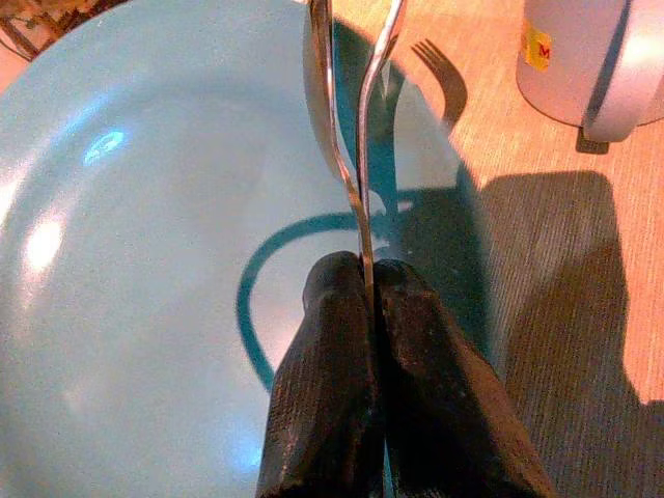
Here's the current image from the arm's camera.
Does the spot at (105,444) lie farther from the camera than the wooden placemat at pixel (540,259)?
no
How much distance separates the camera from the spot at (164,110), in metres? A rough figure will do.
0.16
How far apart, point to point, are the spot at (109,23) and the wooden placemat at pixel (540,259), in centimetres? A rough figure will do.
19
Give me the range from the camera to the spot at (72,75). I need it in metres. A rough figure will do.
0.16
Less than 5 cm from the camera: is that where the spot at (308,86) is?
no
